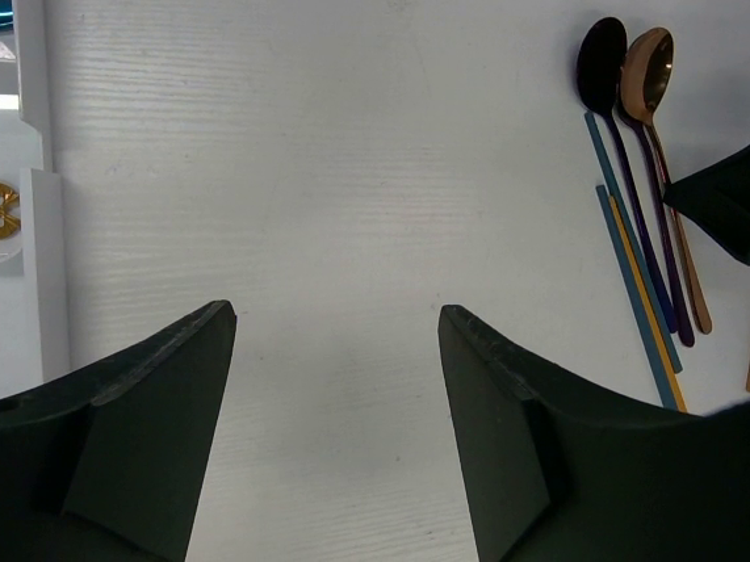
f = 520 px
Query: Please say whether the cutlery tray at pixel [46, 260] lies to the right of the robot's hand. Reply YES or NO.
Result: NO.
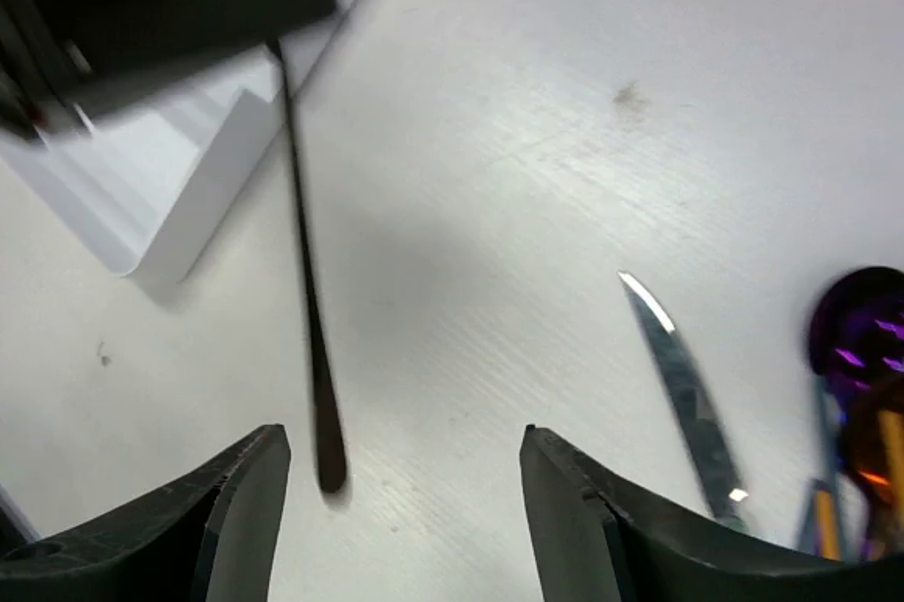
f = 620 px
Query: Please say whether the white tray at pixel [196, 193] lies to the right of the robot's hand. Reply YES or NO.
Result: NO.
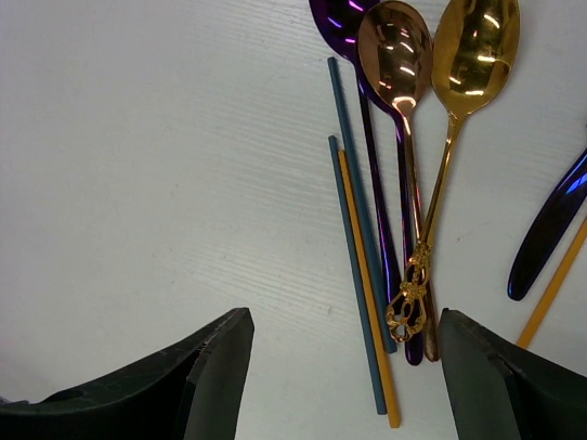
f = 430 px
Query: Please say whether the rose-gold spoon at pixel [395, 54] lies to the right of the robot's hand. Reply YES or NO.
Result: YES.
